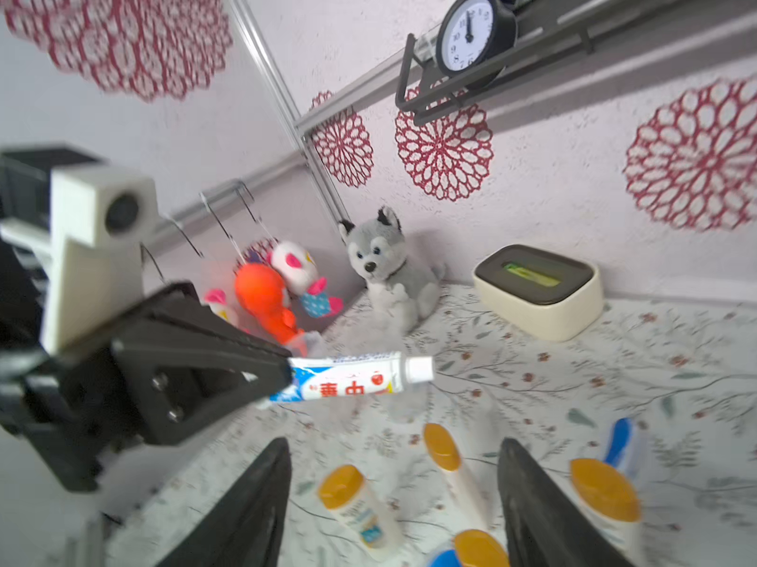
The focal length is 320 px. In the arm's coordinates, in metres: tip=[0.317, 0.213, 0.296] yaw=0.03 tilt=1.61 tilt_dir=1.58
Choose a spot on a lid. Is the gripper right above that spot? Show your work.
Lid: at (607, 493)
Going straight down, the gripper lands: below the picture
Offset right in the picture ≈ 0.073 m
Offset up in the picture ≈ 0.068 m
Picture right, in the arm's axes = (cos(yaw), sin(yaw)) = (cos(0.03), sin(0.03)) = (1.000, 0.030)
Picture up, in the arm's axes = (-sin(yaw), cos(yaw)) = (-0.030, 1.000)
Move = offset right × picture right + offset up × picture up = 0.073 × (1.000, 0.030) + 0.068 × (-0.030, 1.000) = (0.071, 0.070) m
Target = tip + move = (0.317, 0.213) + (0.071, 0.070) = (0.388, 0.283) m
Distance to move = √(0.071² + 0.070²) = 0.100 m
Lined up (within 0.02 m)? 0.100 ≥ 0.02, so no
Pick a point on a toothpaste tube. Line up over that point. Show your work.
Toothpaste tube: at (383, 373)
Going straight down, the gripper lands: below the picture
Offset right in the picture ≈ -0.009 m
Offset up in the picture ≈ 0.045 m
Picture right, in the arm's axes = (cos(yaw), sin(yaw)) = (cos(0.03), sin(0.03)) = (1.000, 0.030)
Picture up, in the arm's axes = (-sin(yaw), cos(yaw)) = (-0.030, 1.000)
Move = offset right × picture right + offset up × picture up = -0.009 × (1.000, 0.030) + 0.045 × (-0.030, 1.000) = (-0.010, 0.045) m
Target = tip + move = (0.317, 0.213) + (-0.010, 0.045) = (0.307, 0.258) m
Distance to move = √((-0.010)² + 0.045²) = 0.046 m
Lined up to begin with (within 0.02 m)? 0.046 ≥ 0.02, so no
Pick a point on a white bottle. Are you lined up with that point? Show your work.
White bottle: at (348, 499)
Going straight down, the gripper lands: below the picture
Offset right in the picture ≈ -0.128 m
Offset up in the picture ≈ 0.123 m
Picture right, in the arm's axes = (cos(yaw), sin(yaw)) = (cos(0.03), sin(0.03)) = (1.000, 0.030)
Picture up, in the arm's axes = (-sin(yaw), cos(yaw)) = (-0.030, 1.000)
Move = offset right × picture right + offset up × picture up = -0.128 × (1.000, 0.030) + 0.123 × (-0.030, 1.000) = (-0.132, 0.119) m
Target = tip + move = (0.317, 0.213) + (-0.132, 0.119) = (0.185, 0.332) m
Distance to move = √((-0.132)² + 0.119²) = 0.178 m
Lined up (within 0.02 m)? 0.178 ≥ 0.02, so no
